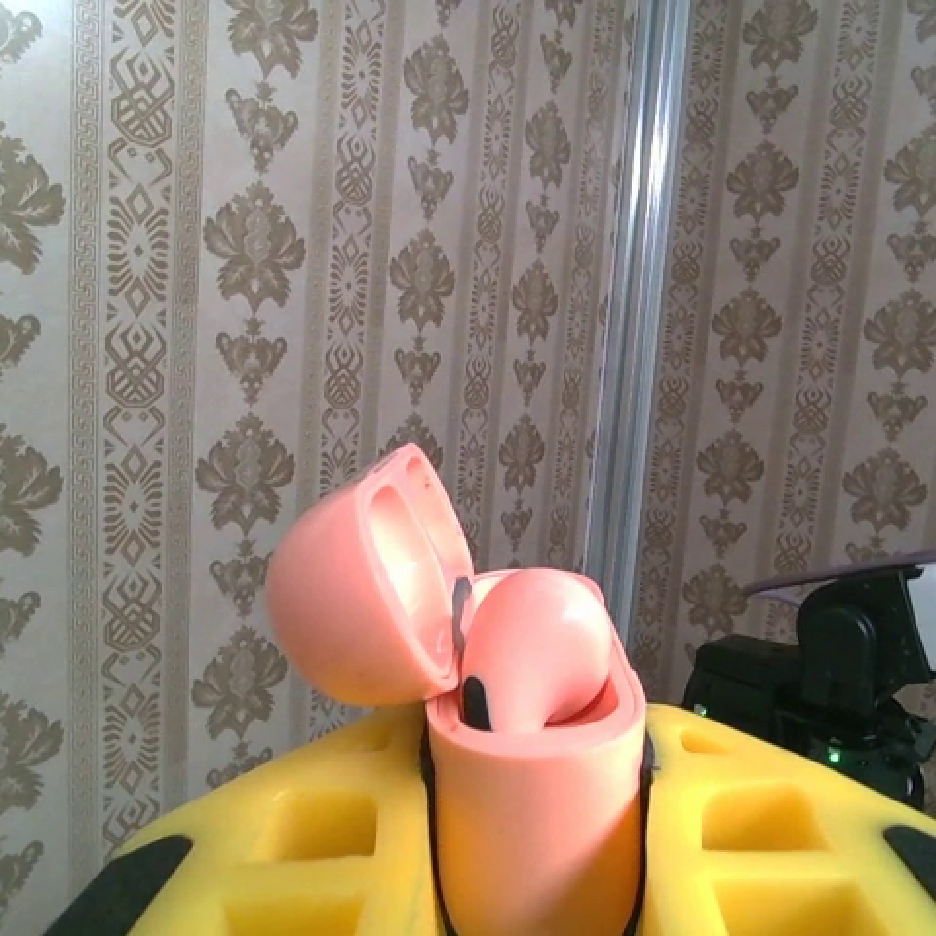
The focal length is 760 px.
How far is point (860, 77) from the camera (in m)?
0.65
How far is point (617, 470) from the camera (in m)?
0.79
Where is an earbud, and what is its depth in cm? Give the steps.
Position in the image: (539, 648)
Edges: (463, 651), (611, 651)
Size in pixels = 611 − 463 = 148 px
Real size ≈ 1.4 cm
Distance from the camera = focal length × real size ÷ size in pixels = 760 × 1.4 ÷ 148 = 7.2 cm
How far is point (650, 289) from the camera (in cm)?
76.6
